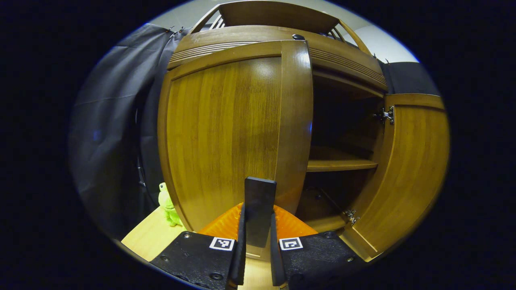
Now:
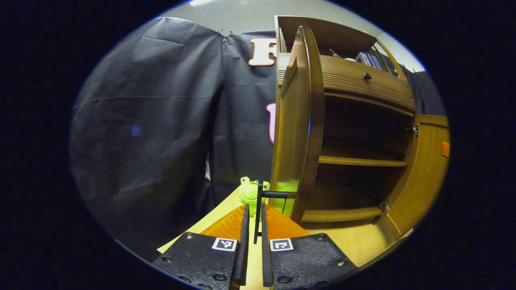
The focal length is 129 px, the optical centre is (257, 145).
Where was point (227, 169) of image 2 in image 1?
[157, 173]
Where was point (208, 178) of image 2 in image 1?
[142, 183]
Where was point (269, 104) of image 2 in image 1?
hidden
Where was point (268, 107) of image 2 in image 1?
hidden
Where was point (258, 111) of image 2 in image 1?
hidden
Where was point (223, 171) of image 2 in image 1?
[155, 175]
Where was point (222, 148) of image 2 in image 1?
[149, 150]
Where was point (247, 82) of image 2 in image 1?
hidden
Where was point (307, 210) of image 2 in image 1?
hidden
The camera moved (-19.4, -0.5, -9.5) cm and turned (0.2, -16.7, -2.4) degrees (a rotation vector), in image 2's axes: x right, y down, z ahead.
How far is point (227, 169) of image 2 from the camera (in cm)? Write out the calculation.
Same point in image 1: (157, 173)
Lens distortion: too large to triangulate
Depth ≈ 78.4 cm
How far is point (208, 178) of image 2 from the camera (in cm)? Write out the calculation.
Same point in image 1: (142, 183)
Lens distortion: too large to triangulate
Depth ≈ 76.4 cm
